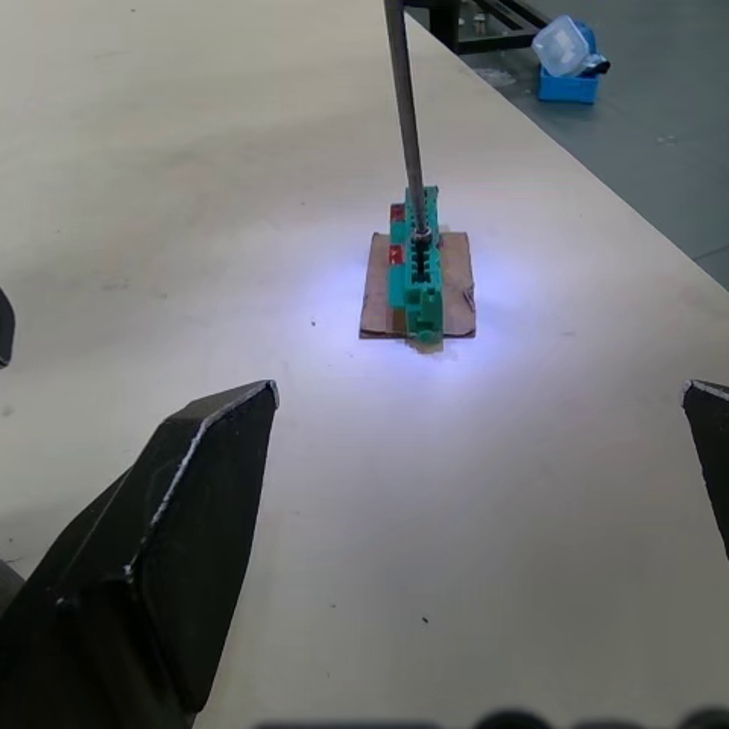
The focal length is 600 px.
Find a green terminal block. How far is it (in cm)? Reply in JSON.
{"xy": [415, 302], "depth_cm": 13.6}
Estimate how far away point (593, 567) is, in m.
0.102
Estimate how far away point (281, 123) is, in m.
0.218
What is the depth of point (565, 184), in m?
0.187
